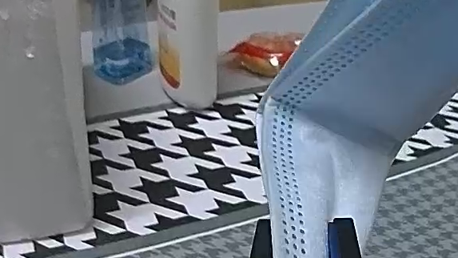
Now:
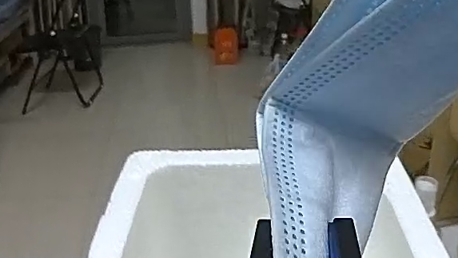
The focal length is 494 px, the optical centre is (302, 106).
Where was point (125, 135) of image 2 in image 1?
out of view
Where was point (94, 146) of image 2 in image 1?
out of view
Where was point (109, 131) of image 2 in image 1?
out of view
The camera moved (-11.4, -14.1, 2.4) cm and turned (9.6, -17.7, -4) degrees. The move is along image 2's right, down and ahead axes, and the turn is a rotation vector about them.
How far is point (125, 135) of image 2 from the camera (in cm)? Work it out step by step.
Same point in image 1: out of view, so can't triangulate
Depth ~ 233.5 cm
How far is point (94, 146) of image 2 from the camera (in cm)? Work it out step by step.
Same point in image 1: out of view, so can't triangulate
Depth ~ 221.3 cm
